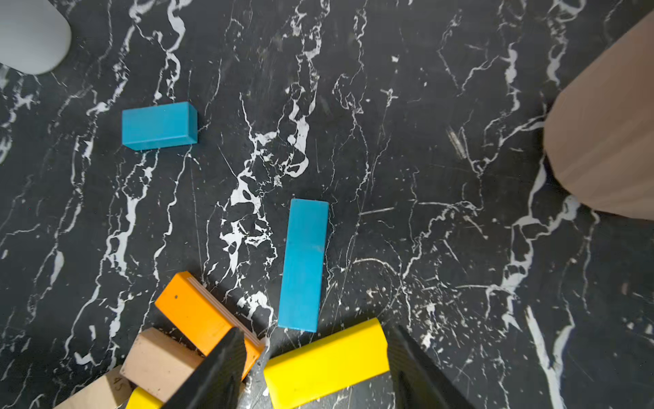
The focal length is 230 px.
In terms of distance from the camera, by what margin does the surface at (71, 236) exceed the surface at (565, 336) in cm?
Along the viewing axis, the surface at (71, 236) lies beyond the surface at (565, 336) by 3.5 cm.
What's the distance from my viewpoint to the surface at (340, 302) in cm?
The surface at (340, 302) is at a depth of 18.2 cm.
Less than 13 cm from the camera: is that where the surface at (548, 53) is? Return a boolean.
False
Tell me if the surface at (308, 164) is nearer to the camera than 30 cm. Return a boolean.
True
